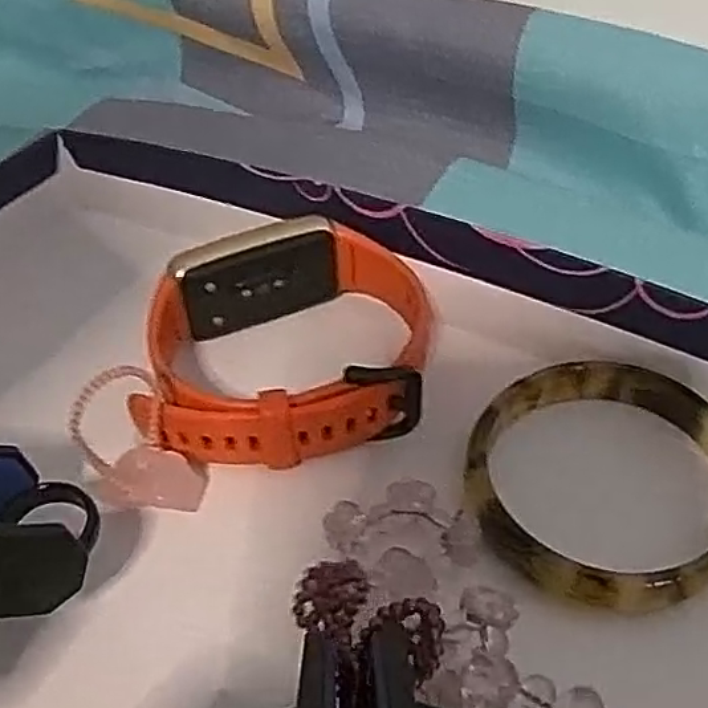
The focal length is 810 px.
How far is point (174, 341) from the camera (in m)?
0.189
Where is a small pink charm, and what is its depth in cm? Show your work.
Position in the image: (145, 475)
Opposite edges: (104, 473), (206, 481)
Size in the image = √((206 - 104)² + (481 - 473)²) = 102 px
Real size ≈ 2.2 cm
Depth = focal length · real size / size in the image = 810 · 2.2 / 102 = 17.5 cm
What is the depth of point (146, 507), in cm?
17.0
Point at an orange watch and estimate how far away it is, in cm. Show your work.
Position in the image: (256, 277)
Opposite edges: (147, 332), (428, 353)
Size in the image = √((428 - 147)² + (353 - 332)²) = 282 px
Real size ≈ 6.4 cm
Depth = focal length · real size / size in the image = 810 · 6.4 / 282 = 18.4 cm
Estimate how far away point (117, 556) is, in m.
0.163
